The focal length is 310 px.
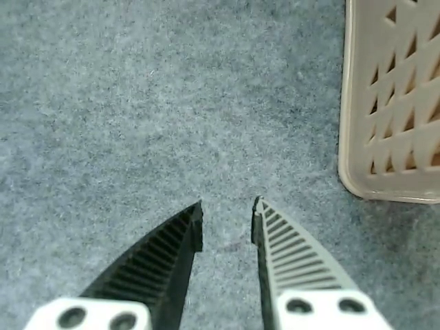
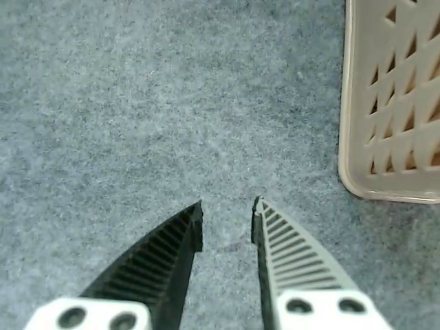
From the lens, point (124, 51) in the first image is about 194 mm away.
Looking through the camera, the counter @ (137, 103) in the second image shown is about 190 mm away.
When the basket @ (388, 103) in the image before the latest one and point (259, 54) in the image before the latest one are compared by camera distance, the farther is point (259, 54) in the image before the latest one.
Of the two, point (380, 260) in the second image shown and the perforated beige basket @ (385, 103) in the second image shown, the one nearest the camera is the perforated beige basket @ (385, 103) in the second image shown.
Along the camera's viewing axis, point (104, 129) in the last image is 188 mm out.
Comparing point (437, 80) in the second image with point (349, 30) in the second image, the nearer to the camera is point (437, 80) in the second image.
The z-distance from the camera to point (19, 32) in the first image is 194 mm.
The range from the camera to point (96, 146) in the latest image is 187 mm.
